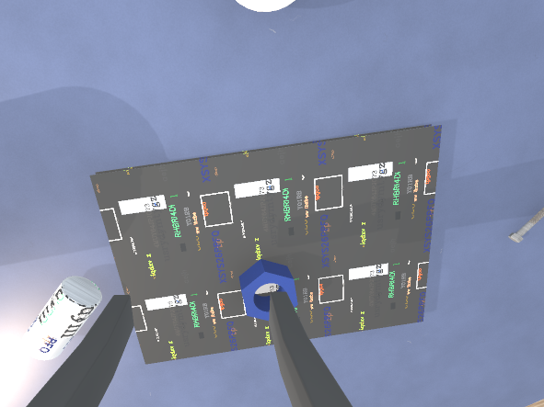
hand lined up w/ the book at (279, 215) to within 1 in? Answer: Nope.
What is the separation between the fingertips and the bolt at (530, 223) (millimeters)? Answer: Approx. 228 mm.
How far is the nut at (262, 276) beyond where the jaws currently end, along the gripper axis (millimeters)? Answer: Approx. 39 mm.
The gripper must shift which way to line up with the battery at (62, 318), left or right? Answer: Left.
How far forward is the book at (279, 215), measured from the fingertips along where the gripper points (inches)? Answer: Approx. 2.2 in.
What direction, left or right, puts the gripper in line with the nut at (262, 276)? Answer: Right.
